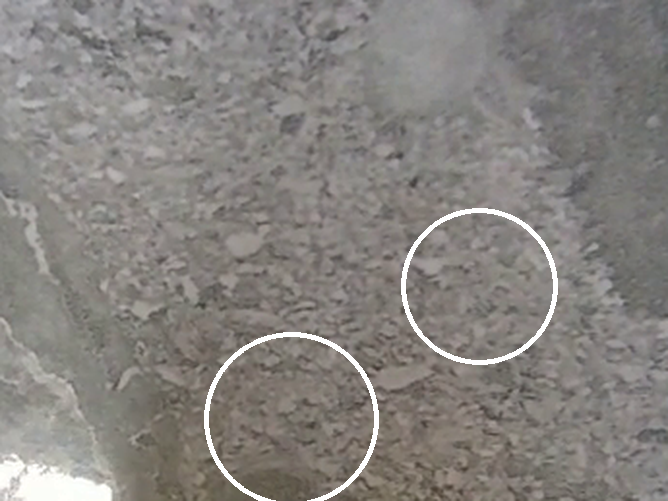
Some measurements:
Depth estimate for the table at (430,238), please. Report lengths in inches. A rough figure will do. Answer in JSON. {"value_in": 3}
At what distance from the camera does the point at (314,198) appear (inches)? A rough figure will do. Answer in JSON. {"value_in": 3}
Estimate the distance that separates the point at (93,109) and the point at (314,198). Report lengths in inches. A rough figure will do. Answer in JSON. {"value_in": 1}
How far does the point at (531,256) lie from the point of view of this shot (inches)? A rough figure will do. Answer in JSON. {"value_in": 3}
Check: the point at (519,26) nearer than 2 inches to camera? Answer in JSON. {"value": false}
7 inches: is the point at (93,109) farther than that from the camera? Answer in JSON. {"value": false}
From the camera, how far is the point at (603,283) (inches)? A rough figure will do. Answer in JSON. {"value_in": 3}
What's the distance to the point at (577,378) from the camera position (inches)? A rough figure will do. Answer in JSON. {"value_in": 3}
